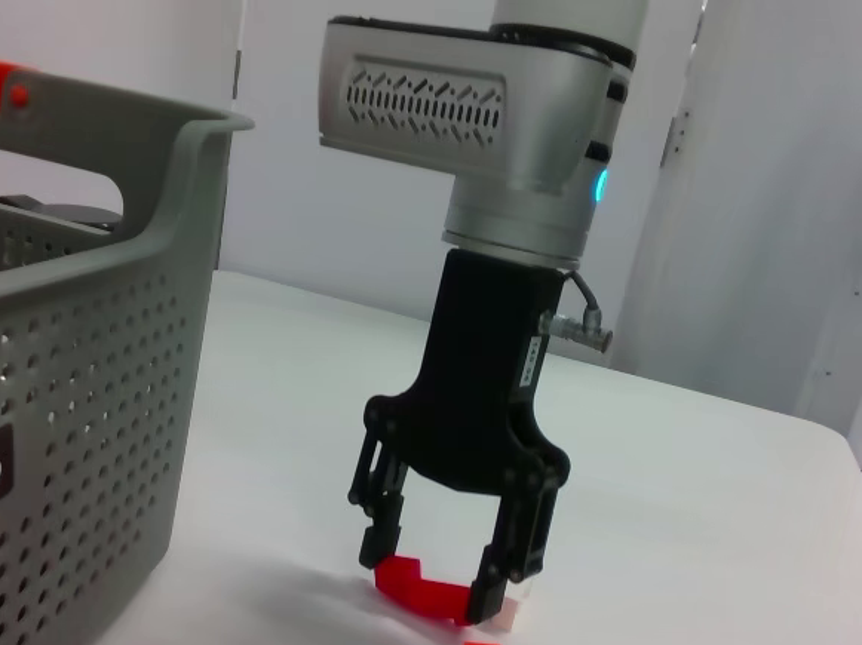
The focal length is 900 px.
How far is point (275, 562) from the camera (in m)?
0.415
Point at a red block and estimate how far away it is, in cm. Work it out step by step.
Pixel: (417, 590)
Endpoints: (376, 566), (464, 613)
Size in pixels = sqrt((464 - 376)**2 + (613 - 566)**2) = 100 px
Physical size ~ 4.4 cm
Distance from the camera = focal length * physical size / size in pixels = 900 * 4.4 / 100 = 39.6 cm
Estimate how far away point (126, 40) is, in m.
0.683
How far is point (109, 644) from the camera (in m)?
0.344
